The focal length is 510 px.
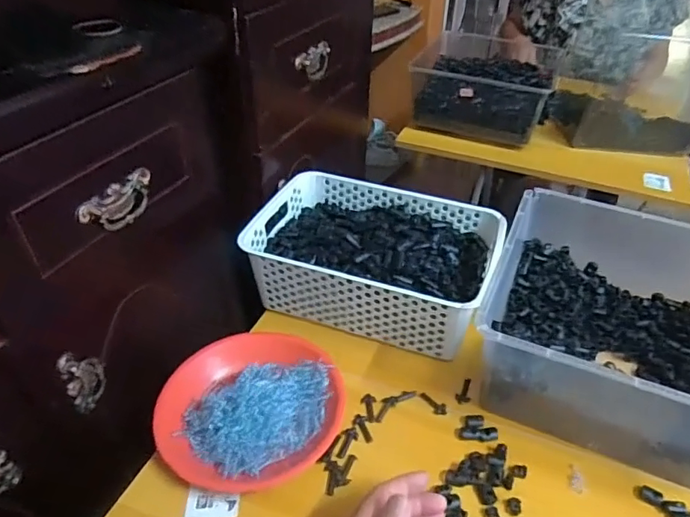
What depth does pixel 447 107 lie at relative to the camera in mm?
1110

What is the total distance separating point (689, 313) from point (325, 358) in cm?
47.4

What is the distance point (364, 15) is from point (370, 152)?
1.059 meters

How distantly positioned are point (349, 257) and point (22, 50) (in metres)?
0.386

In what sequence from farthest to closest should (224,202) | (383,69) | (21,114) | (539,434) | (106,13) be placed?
(383,69) → (224,202) → (539,434) → (106,13) → (21,114)

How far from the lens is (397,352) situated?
0.652 metres

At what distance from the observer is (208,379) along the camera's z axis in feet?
1.901

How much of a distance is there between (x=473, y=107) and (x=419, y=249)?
56.2cm

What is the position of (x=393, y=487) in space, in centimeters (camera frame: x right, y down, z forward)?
(4.3, 19.9, 44.5)

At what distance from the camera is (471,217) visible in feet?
2.327

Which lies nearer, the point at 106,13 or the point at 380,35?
the point at 106,13

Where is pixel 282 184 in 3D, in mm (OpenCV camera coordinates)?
(-90, -108, 754)

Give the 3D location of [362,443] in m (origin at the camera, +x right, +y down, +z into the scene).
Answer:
(0.019, 0.197, 0.547)

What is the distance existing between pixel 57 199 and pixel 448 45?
5.568 ft

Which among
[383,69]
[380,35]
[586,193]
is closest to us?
[586,193]

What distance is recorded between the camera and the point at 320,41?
0.743m

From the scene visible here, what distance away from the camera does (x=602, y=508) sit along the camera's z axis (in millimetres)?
494

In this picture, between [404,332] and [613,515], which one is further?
[404,332]

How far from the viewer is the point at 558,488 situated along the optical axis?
50.5cm

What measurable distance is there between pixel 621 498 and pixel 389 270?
0.344m

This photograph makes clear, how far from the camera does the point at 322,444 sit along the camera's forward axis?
538 millimetres

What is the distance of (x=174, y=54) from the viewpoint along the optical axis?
0.548 m

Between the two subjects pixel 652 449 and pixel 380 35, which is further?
pixel 380 35
